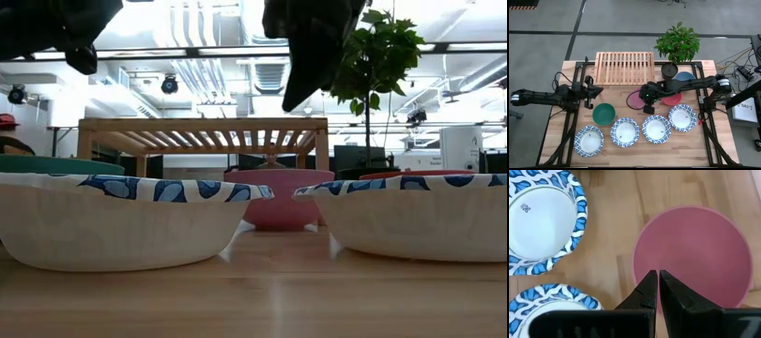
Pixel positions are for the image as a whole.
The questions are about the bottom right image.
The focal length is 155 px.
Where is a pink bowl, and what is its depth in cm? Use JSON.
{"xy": [694, 257], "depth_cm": 25.1}
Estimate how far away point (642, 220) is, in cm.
27.1
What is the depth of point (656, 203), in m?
0.28
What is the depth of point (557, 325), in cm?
3.5
